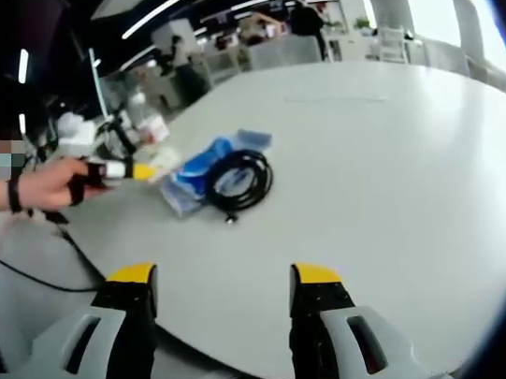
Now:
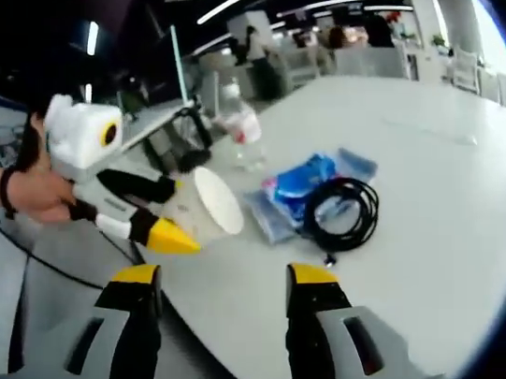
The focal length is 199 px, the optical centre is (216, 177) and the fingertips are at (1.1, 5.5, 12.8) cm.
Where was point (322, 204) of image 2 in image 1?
[221, 177]
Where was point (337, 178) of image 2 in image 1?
[232, 153]
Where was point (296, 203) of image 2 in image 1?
[198, 180]
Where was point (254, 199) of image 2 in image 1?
[164, 185]
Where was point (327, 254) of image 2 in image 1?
[228, 213]
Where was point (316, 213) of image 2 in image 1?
[217, 185]
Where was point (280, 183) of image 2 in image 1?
[185, 168]
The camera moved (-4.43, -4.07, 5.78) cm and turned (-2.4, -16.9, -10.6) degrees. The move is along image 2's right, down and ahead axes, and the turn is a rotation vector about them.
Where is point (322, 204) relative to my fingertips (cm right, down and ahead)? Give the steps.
In image 1: (221, 177)
Lens distortion: too large to triangulate
Depth by eye ≈ 24.4 cm
Right of the camera ≈ 14.6 cm
Down from the camera ≈ 3.7 cm
Offset = (right, down, depth) − fingertips = (14.6, 3.7, 24.4) − (1.1, 5.5, 12.8) = (13.5, -1.8, 11.6) cm
Between the fingers? no
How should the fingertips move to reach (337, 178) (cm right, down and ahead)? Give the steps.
In image 1: (232, 153)
Lens distortion: too large to triangulate
Depth by eye ≈ 24.5 cm
Right of the camera ≈ 17.2 cm
Down from the camera ≈ 0.1 cm
Offset = (right, down, depth) − fingertips = (17.2, 0.1, 24.5) − (1.1, 5.5, 12.8) = (16.1, -5.4, 11.7) cm
Between the fingers? no
